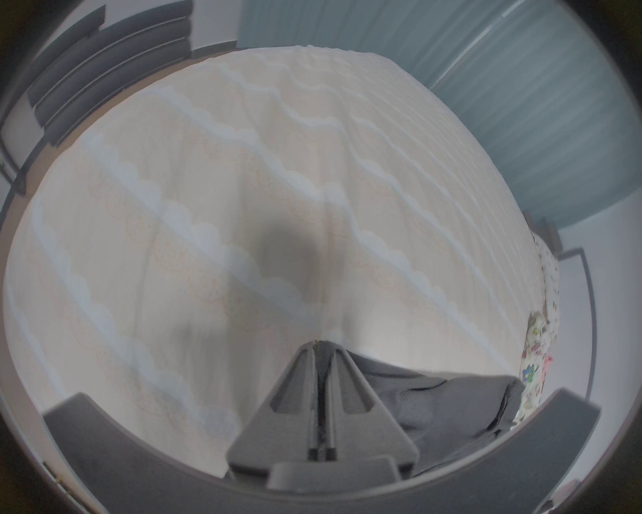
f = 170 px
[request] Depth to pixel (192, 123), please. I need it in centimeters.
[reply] 10 cm
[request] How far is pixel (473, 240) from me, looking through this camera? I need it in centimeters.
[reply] 20 cm
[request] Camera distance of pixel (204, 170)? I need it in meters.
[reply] 0.09 m
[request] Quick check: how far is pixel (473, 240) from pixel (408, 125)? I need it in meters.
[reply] 0.21 m
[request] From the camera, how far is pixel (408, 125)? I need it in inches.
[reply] 9 in
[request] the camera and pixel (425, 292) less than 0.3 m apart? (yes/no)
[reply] yes
